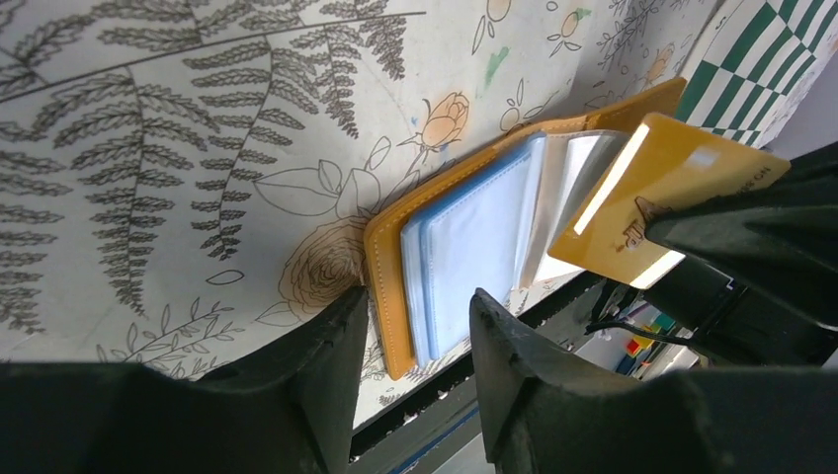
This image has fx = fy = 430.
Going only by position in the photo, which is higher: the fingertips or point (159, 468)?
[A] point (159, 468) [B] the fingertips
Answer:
[B]
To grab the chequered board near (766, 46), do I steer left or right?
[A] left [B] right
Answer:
[B]
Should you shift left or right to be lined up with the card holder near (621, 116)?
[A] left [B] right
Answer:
[B]
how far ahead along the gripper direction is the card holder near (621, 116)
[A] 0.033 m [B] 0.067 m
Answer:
[B]
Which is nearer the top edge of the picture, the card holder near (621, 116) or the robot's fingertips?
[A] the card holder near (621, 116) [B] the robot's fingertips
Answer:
[A]
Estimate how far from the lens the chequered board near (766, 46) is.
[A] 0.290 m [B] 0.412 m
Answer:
[A]
